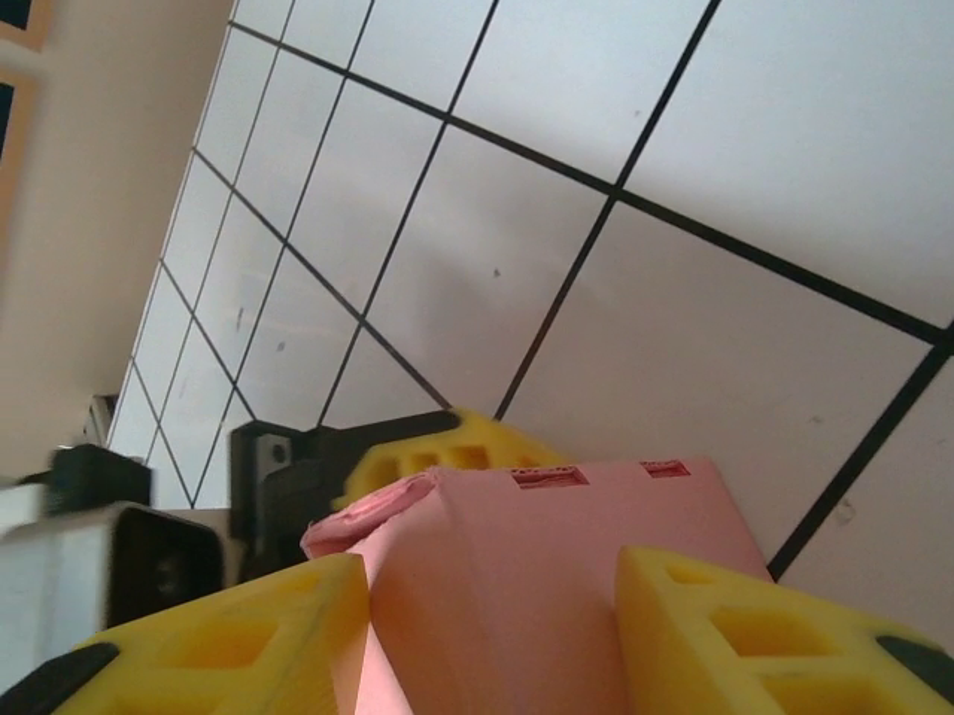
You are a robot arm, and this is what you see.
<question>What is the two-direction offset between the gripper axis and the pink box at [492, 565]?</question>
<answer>Right 0 millimeters / up 6 millimeters.</answer>
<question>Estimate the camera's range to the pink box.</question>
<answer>88 millimeters.</answer>
